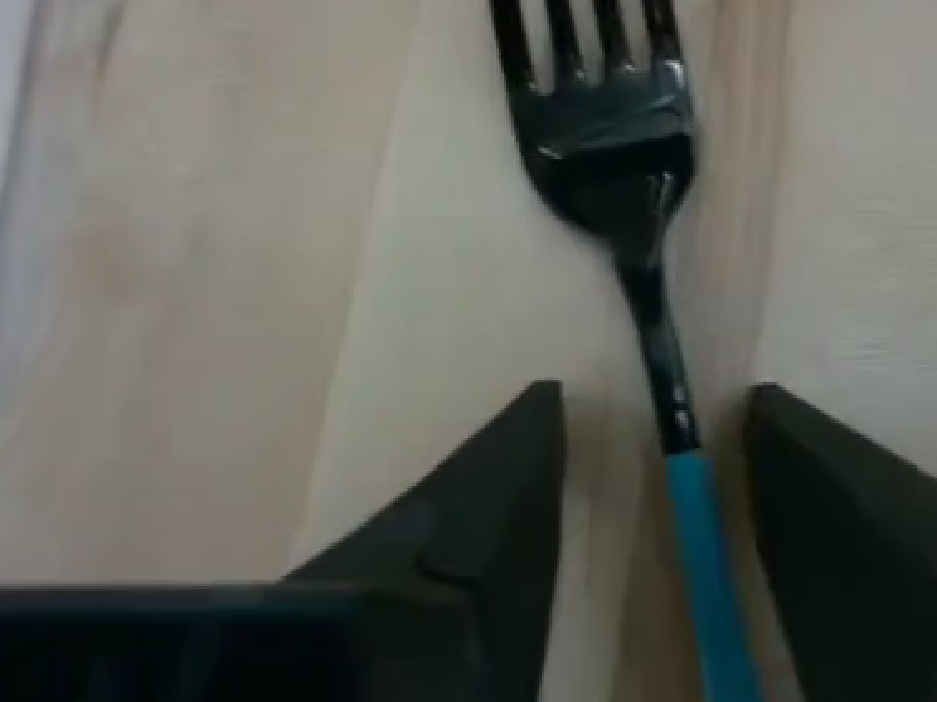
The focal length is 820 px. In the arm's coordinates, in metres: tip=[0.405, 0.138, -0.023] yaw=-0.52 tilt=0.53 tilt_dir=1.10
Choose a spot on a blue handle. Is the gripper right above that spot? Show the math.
Blue handle: at (698, 554)
Spot straight below the gripper: (656, 416)
Offset right in the picture ~ 0.003 m
Offset up in the picture ~ -0.015 m
Picture right, in the arm's axes = (cos(yaw), sin(yaw)) = (cos(-0.52), sin(-0.52)) = (0.868, -0.497)
Picture up, in the arm's axes = (-sin(yaw), cos(yaw)) = (0.497, 0.868)
Move = offset right * picture right + offset up * picture up = 0.003 * (0.868, -0.497) + (-0.015) * (0.497, 0.868) = (-0.005, -0.015) m
Target = tip + move = (0.405, 0.138) + (-0.005, -0.015) = (0.400, 0.123) m
Length of the move = sqrt((-0.005)**2 + (-0.015)**2) = 0.016 m
Lined up (within 0.02 m)? 0.016 < 0.02, so yes
